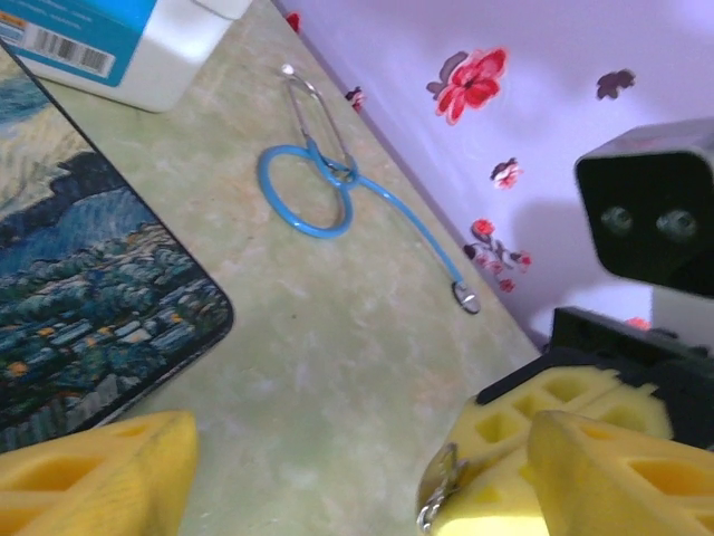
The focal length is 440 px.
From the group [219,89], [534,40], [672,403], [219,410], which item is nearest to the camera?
[672,403]

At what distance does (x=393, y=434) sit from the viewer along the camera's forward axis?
324 mm

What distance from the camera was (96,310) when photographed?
5.75 inches

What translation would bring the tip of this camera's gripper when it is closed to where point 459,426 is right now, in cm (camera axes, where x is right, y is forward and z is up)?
(2.8, 2.9, -1.5)

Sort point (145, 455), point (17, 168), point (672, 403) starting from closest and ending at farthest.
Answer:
point (145, 455) → point (672, 403) → point (17, 168)

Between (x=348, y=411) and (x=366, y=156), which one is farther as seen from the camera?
(x=366, y=156)

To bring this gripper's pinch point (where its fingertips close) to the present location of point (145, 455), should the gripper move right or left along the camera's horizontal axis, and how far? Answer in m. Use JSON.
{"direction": "left", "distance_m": 0.036}

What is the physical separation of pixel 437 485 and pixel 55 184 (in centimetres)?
16.7

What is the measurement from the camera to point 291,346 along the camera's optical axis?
1.013 feet

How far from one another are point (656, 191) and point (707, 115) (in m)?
0.53

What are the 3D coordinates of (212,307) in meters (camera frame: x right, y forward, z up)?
(-0.058, 0.177, -0.016)

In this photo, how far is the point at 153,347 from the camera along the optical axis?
15.1cm

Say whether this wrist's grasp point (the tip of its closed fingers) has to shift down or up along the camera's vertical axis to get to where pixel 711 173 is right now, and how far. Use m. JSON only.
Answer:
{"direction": "up", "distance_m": 0.052}

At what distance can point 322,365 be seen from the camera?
1.042 feet

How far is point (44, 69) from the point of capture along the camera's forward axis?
287 mm

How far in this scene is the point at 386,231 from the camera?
0.49 m

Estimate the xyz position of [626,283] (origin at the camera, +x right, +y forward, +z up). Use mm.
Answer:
(362, 584, -21)

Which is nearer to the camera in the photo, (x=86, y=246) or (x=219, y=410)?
(x=86, y=246)

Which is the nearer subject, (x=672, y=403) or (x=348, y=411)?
(x=672, y=403)

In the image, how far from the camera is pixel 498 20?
0.58 m

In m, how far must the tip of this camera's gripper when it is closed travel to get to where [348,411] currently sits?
0.23

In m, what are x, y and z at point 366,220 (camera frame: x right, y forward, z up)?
(0.010, 0.480, 0.051)

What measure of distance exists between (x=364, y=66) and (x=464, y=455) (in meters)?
0.69

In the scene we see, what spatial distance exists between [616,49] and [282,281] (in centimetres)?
50.2

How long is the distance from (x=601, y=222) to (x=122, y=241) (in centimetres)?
16.9

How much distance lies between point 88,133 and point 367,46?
1.651 ft

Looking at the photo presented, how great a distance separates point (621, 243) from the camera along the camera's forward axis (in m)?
0.13
